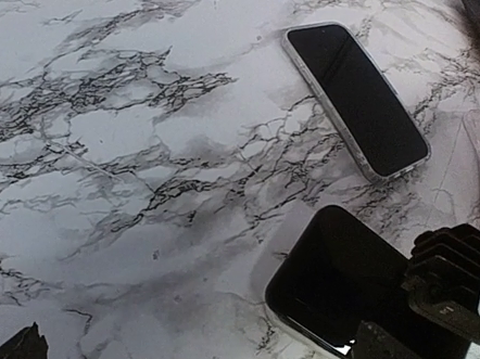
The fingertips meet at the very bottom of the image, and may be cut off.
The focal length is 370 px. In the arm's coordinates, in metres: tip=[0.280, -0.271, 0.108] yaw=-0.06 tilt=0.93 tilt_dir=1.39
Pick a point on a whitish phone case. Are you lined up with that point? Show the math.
Whitish phone case: pixel (376, 178)
Going straight down, the gripper lands at: (172, 346)
Gap right in the picture ≈ 0.142 m
Gap up in the picture ≈ 0.104 m
Picture right, in the arm's axes = (cos(yaw), sin(yaw)) = (cos(-0.06), sin(-0.06)) = (0.998, -0.060)
Picture up, in the arm's axes = (-sin(yaw), cos(yaw)) = (0.060, 0.998)
Move = gap right × picture right + gap up × picture up = 0.142 × (0.998, -0.060) + 0.104 × (0.060, 0.998) = (0.148, 0.095) m
Target = tip + move = (0.280, -0.271) + (0.148, 0.095) = (0.428, -0.176) m
Length of the move = √(0.148² + 0.095²) = 0.176 m
Lined up (within 0.02 m)? 0.176 ≥ 0.02, so no
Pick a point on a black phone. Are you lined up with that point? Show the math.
Black phone: pixel (339, 278)
Going straight down, the gripper lands at: (172, 346)
Gap right in the picture ≈ 0.091 m
Gap up in the picture ≈ 0.033 m
Picture right, in the arm's axes = (cos(yaw), sin(yaw)) = (cos(-0.06), sin(-0.06)) = (0.998, -0.060)
Picture up, in the arm's axes = (-sin(yaw), cos(yaw)) = (0.060, 0.998)
Move = gap right × picture right + gap up × picture up = 0.091 × (0.998, -0.060) + 0.033 × (0.060, 0.998) = (0.093, 0.027) m
Target = tip + move = (0.280, -0.271) + (0.093, 0.027) = (0.373, -0.244) m
Length of the move = √(0.093² + 0.027²) = 0.097 m
Lined up (within 0.02 m)? 0.097 ≥ 0.02, so no
